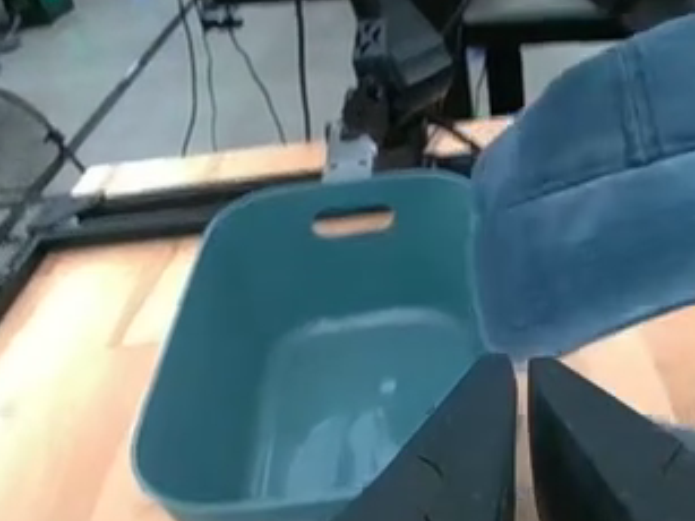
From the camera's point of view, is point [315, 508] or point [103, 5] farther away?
point [103, 5]
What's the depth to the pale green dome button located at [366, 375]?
not visible
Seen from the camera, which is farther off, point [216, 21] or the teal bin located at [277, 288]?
point [216, 21]
